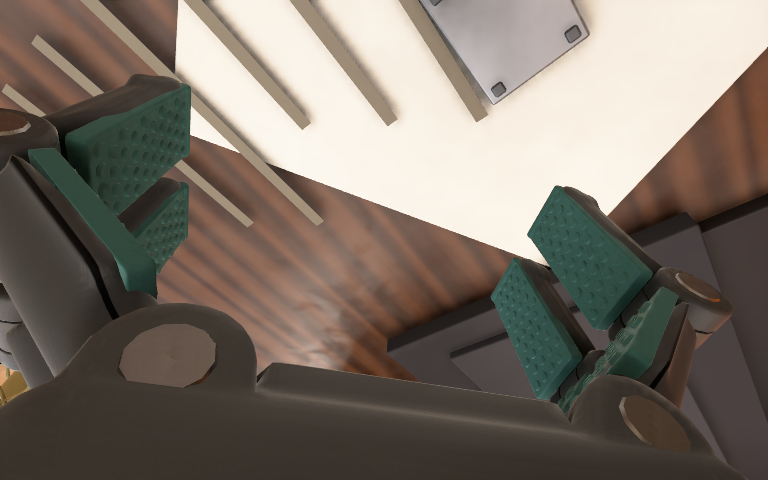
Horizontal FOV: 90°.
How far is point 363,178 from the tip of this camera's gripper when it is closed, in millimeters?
143

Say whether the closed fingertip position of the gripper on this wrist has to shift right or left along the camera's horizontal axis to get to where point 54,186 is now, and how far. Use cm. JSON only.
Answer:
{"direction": "left", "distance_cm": 4.2}

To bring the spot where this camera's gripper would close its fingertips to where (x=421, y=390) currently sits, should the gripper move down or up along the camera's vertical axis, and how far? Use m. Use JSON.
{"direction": "down", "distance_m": 0.028}

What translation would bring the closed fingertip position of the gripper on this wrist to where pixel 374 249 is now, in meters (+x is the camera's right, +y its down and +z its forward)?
(-0.003, 0.018, 0.184)

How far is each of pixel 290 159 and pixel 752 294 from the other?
36.6 centimetres

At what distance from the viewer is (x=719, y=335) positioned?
12.54 inches

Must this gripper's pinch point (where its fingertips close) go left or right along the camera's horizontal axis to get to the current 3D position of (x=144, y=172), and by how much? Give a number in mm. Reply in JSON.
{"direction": "left", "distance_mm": 50}

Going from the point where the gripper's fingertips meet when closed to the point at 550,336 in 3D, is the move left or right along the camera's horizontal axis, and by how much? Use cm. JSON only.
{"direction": "right", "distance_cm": 5.4}

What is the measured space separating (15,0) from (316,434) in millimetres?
309

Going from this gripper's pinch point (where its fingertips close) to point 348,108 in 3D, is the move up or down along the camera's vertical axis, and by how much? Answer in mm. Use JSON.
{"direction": "up", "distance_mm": 71}

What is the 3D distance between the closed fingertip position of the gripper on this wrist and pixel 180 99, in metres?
0.061

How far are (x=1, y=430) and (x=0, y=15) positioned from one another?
307mm

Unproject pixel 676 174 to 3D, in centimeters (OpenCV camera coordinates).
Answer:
(19.4, -4.3, 25.6)

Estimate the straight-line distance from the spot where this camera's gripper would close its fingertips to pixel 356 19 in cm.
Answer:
13.5

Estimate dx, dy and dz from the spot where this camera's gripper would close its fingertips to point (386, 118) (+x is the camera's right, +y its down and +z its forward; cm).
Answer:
(0.7, -6.4, 10.7)

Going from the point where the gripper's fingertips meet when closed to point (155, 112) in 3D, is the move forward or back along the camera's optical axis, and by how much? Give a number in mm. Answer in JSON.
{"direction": "back", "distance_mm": 40}

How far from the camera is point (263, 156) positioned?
0.860ft

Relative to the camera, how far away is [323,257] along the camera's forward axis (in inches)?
12.63

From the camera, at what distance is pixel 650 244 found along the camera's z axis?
10.49 inches

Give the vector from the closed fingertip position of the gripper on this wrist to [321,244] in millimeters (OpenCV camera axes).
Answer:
(-45, 14, 184)
